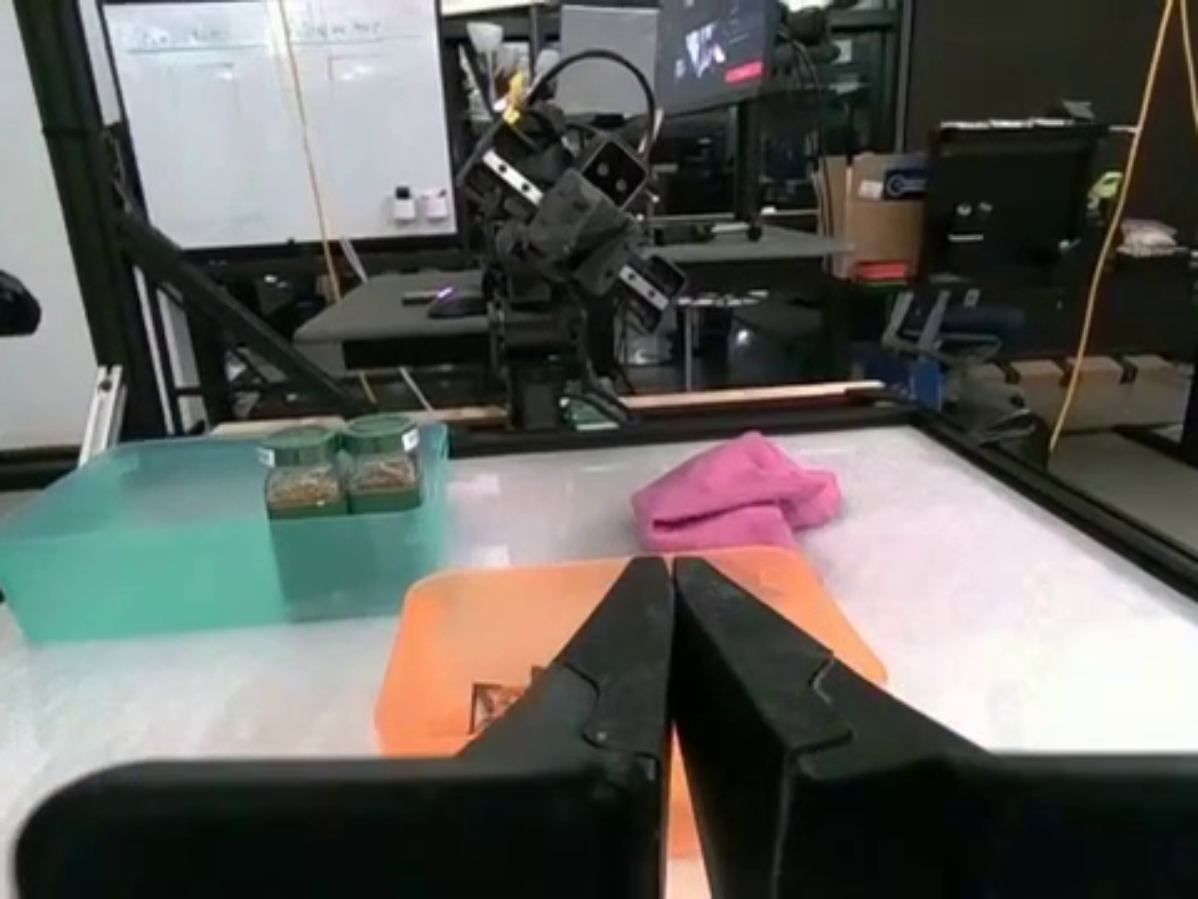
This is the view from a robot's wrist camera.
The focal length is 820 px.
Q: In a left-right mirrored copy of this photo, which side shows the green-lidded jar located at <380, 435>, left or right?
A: right
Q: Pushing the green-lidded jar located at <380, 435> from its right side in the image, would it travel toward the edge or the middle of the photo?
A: the edge
